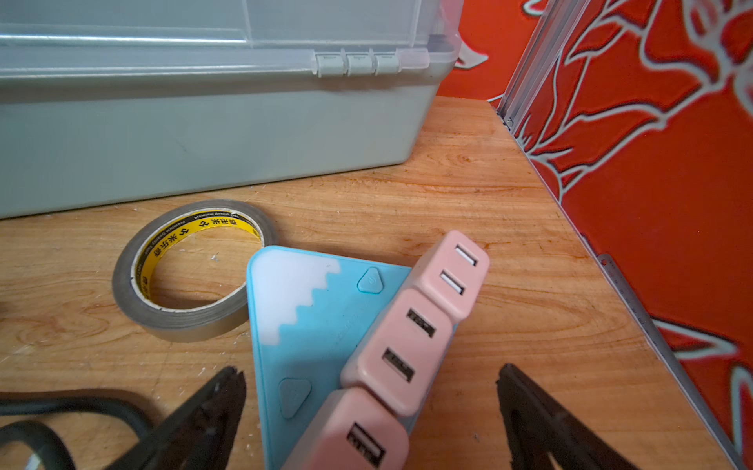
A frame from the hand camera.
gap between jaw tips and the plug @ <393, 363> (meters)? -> That's about 0.010 m.
